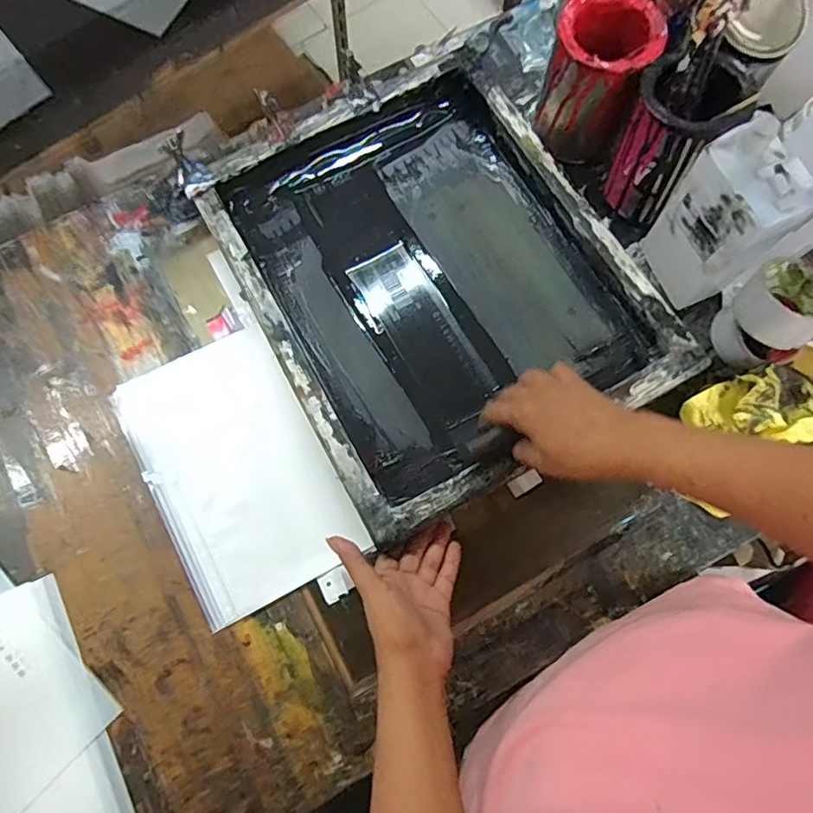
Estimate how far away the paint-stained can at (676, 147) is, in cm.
61.5
